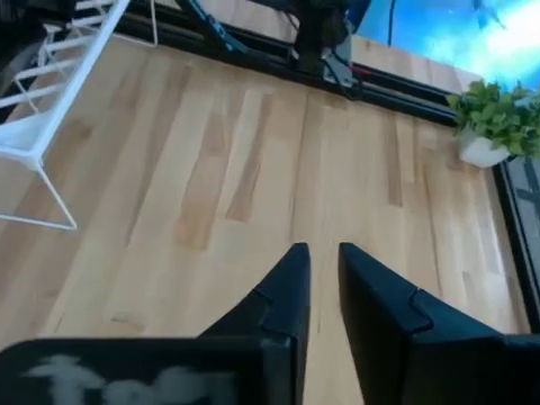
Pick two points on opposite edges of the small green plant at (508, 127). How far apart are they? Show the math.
Actual span ≈ 9.4 cm
Edge pixels: (508, 90), (508, 153)
Apparent span = 153 - 90 = 63 px
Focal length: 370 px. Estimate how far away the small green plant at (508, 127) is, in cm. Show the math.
Distance = focal length * actual span / apparent span = 370 * 9.4 / 63 = 55.2 cm
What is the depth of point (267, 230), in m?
0.468
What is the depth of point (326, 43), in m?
0.558
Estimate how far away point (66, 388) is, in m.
0.036
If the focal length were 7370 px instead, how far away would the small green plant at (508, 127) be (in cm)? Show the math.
Distance = focal length * actual span / apparent span = 7370 * 9.4 / 63 = 1099.7 cm
